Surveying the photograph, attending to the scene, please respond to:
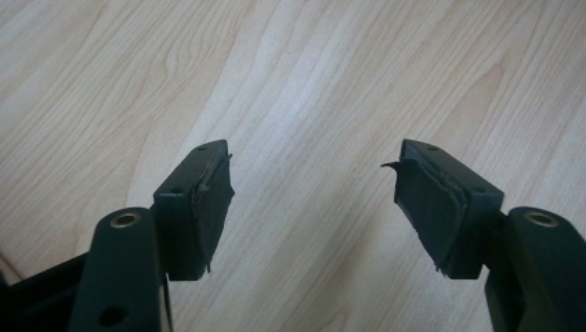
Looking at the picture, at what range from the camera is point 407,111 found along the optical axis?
151mm

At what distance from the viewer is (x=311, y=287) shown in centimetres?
13.0

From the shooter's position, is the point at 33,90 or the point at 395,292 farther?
the point at 33,90

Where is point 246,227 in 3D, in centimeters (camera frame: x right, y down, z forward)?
(-2.2, 2.9, 14.2)

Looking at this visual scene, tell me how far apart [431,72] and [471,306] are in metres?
0.112

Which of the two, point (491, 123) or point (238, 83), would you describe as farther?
point (238, 83)

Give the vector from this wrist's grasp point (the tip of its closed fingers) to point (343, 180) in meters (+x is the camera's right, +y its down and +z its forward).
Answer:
(0.014, 0.005, 0.032)

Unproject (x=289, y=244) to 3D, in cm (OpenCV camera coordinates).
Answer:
(-0.2, 3.6, 13.7)

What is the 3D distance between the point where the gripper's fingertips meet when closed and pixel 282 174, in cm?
4.0

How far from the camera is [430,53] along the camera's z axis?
6.30 inches

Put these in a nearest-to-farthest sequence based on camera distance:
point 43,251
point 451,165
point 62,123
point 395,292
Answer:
point 451,165, point 395,292, point 43,251, point 62,123

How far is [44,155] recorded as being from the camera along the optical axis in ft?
0.558

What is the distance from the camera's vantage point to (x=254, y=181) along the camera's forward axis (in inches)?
5.86

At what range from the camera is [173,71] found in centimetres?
17.8

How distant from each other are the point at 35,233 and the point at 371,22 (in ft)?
0.703

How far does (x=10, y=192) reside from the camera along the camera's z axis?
0.165m

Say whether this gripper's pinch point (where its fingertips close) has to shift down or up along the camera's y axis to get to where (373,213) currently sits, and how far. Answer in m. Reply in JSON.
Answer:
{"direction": "down", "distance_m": 0.020}

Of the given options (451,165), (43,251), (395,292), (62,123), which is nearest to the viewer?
(451,165)

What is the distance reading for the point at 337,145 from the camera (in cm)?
15.0

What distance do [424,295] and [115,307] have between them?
4.59 inches

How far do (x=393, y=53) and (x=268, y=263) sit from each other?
5.00 inches

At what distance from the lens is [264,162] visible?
152 mm

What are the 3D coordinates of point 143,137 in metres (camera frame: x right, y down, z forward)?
(-0.083, -0.016, 0.166)

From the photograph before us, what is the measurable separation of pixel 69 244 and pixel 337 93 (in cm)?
15.8

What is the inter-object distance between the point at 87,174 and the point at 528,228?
190 millimetres

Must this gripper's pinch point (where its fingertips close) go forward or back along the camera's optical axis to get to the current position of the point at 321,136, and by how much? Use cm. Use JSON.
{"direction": "forward", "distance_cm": 4.1}

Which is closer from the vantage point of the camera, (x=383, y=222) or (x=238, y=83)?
(x=383, y=222)
